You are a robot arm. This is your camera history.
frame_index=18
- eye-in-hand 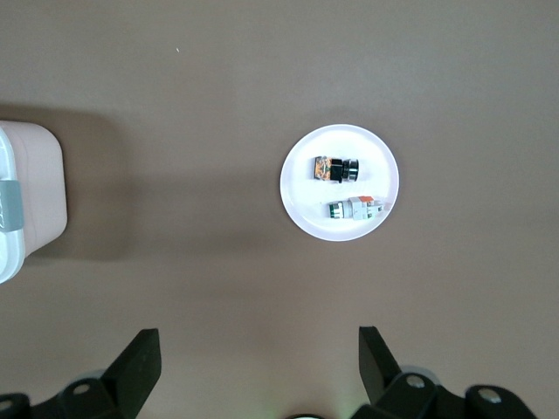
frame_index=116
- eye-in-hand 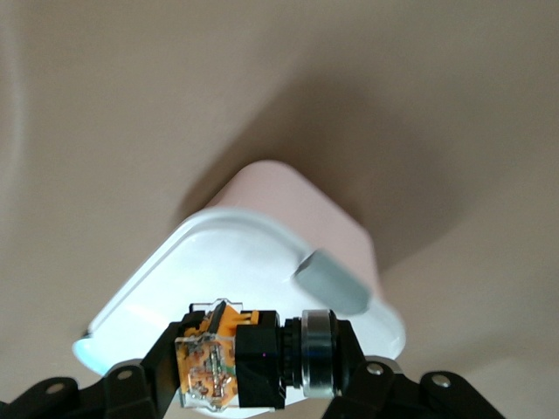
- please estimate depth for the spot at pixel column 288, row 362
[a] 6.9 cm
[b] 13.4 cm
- b
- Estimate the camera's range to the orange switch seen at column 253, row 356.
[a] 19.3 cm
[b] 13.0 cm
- b
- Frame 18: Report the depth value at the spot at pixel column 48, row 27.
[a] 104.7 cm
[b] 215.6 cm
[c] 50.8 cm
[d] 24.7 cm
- c
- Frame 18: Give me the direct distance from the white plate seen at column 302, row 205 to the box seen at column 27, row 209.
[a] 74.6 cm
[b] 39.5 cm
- b
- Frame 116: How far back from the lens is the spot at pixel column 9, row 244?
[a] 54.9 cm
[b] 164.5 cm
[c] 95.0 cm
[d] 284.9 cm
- a
